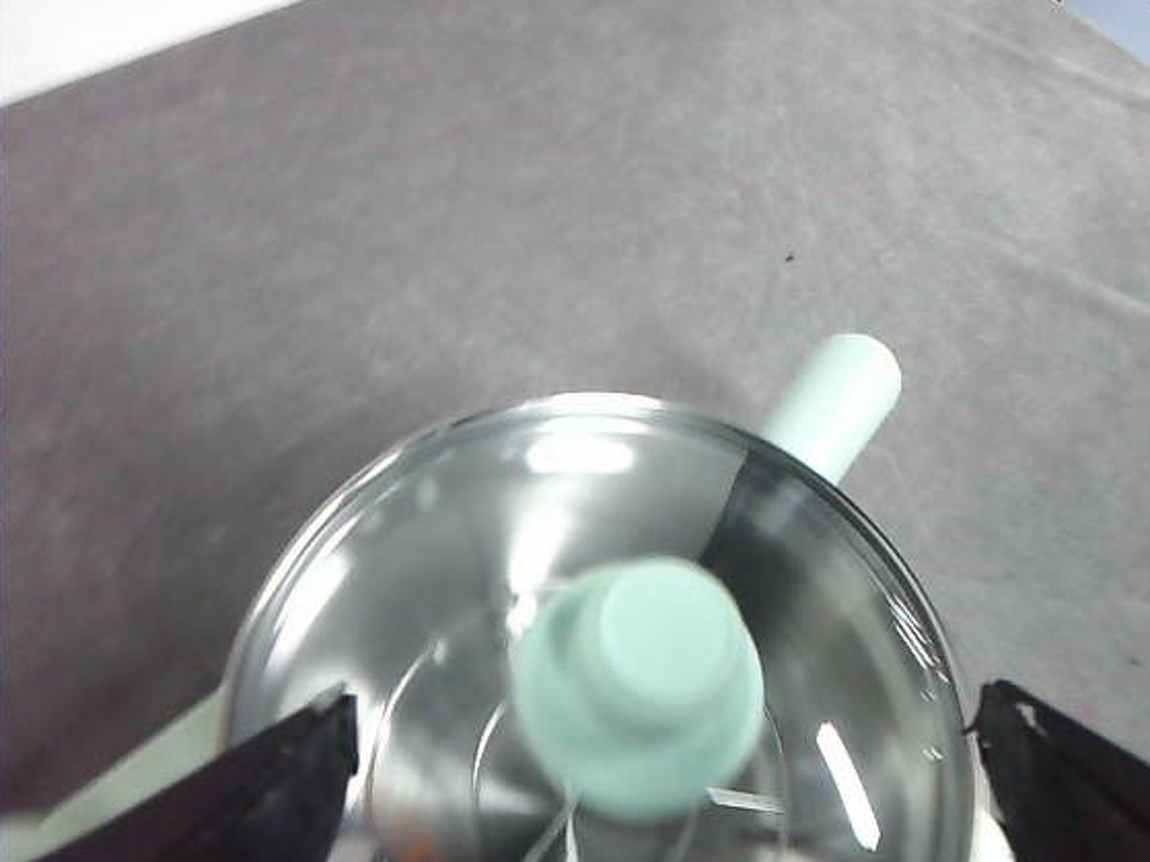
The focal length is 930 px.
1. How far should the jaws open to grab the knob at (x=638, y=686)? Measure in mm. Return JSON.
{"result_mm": 47}
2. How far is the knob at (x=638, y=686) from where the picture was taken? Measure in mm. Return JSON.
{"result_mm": 161}
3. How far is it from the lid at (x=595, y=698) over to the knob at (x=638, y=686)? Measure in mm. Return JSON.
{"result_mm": 10}
